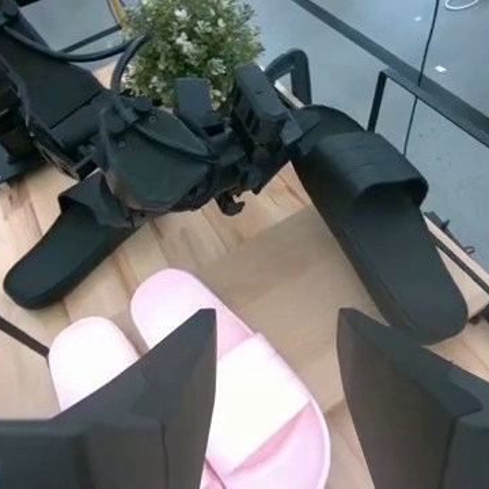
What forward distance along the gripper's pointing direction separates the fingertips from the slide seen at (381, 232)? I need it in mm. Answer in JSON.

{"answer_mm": 297}

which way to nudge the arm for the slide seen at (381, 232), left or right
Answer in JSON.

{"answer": "right"}

